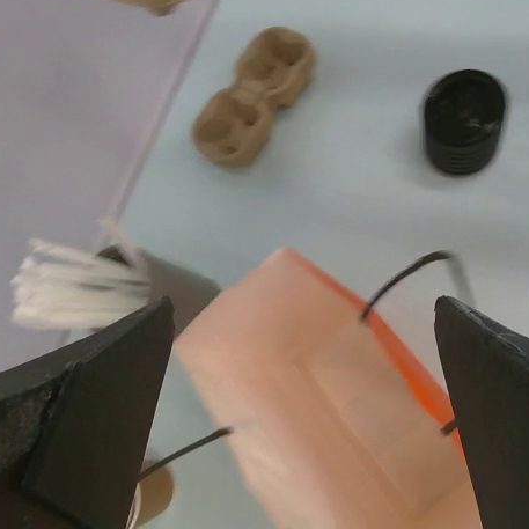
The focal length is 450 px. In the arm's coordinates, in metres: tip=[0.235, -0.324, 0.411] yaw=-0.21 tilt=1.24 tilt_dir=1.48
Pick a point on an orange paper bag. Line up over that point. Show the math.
Orange paper bag: pixel (255, 360)
Where the gripper would land: (426, 380)
Offset right in the picture ≈ -0.091 m
Offset up in the picture ≈ 0.002 m
Picture right, in the arm's axes = (cos(yaw), sin(yaw)) = (cos(-0.21), sin(-0.21)) = (0.978, -0.208)
Picture up, in the arm's axes = (-sin(yaw), cos(yaw)) = (0.208, 0.978)
Move = offset right × picture right + offset up × picture up = -0.091 × (0.978, -0.208) + 0.002 × (0.208, 0.978) = (-0.089, 0.021) m
New position = tip + move = (0.235, -0.324) + (-0.089, 0.021) = (0.146, -0.303) m
Distance to move = √((-0.089)² + 0.021²) = 0.091 m
Lined up before moving (within 0.02 m)? 0.091 ≥ 0.02, so no
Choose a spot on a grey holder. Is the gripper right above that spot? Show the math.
Grey holder: pixel (191, 291)
Where the gripper would land: (426, 380)
Offset right in the picture ≈ -0.264 m
Offset up in the picture ≈ 0.109 m
Picture right, in the arm's axes = (cos(yaw), sin(yaw)) = (cos(-0.21), sin(-0.21)) = (0.978, -0.208)
Picture up, in the arm's axes = (-sin(yaw), cos(yaw)) = (0.208, 0.978)
Move = offset right × picture right + offset up × picture up = -0.264 × (0.978, -0.208) + 0.109 × (0.208, 0.978) = (-0.236, 0.162) m
New position = tip + move = (0.235, -0.324) + (-0.236, 0.162) = (-0.001, -0.162) m
Distance to move = √((-0.236)² + 0.162²) = 0.286 m
Lined up (within 0.02 m)? 0.286 ≥ 0.02, so no
